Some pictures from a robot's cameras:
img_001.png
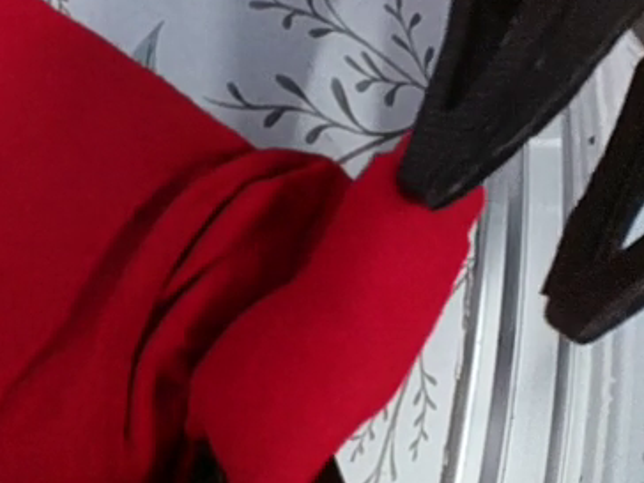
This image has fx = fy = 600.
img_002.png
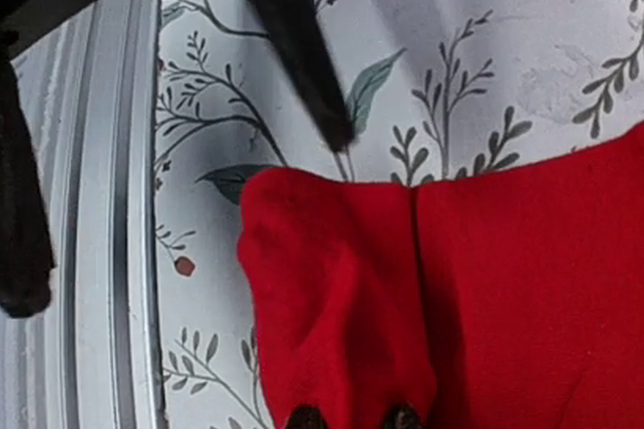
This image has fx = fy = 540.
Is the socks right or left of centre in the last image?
right
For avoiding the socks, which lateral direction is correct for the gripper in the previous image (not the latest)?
right
